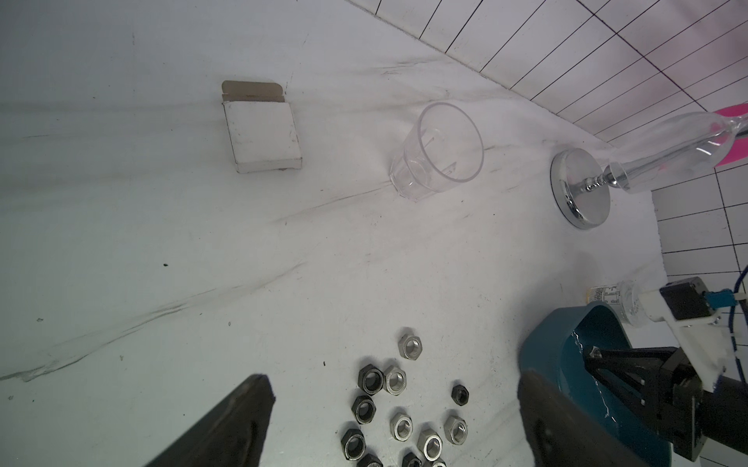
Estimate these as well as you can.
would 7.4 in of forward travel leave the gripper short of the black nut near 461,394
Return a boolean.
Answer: false
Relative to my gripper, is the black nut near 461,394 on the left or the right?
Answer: right
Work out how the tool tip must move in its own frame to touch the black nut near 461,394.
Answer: right 3.7 in; down 8.6 in; forward 5.5 in
